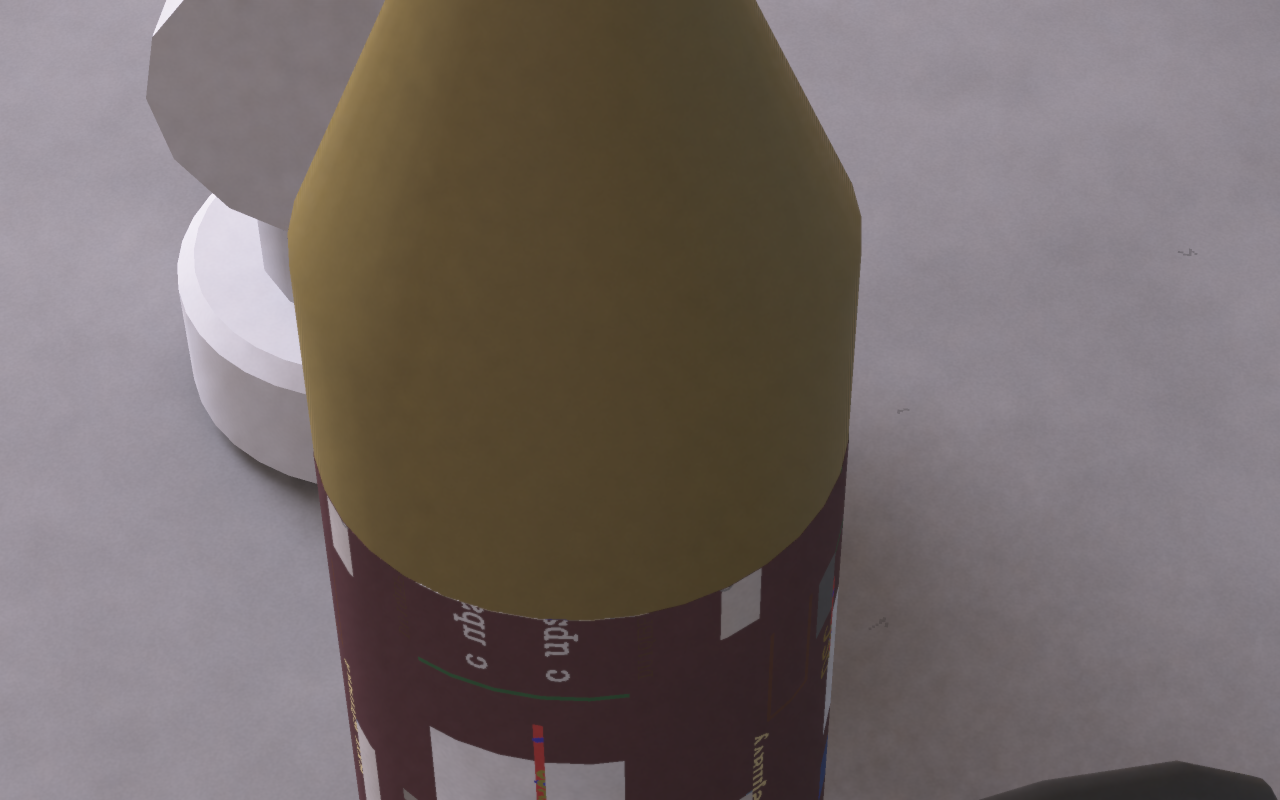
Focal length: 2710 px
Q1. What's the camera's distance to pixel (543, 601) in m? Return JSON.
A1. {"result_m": 0.356}

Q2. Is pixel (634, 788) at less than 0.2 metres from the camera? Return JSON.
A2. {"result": false}

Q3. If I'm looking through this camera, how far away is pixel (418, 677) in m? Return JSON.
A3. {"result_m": 0.378}

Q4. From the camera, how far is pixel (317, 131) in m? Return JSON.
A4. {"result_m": 0.514}

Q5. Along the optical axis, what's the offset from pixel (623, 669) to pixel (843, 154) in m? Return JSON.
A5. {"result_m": 0.290}

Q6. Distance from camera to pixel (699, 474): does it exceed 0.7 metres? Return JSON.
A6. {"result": false}

